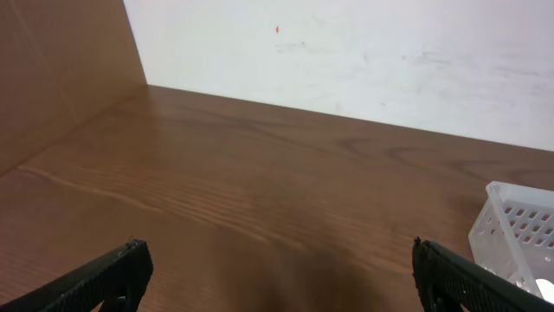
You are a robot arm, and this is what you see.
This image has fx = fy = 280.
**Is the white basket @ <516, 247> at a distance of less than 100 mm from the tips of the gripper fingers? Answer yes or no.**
no

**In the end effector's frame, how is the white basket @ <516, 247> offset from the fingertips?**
233 mm to the right, 128 mm down and 136 mm forward

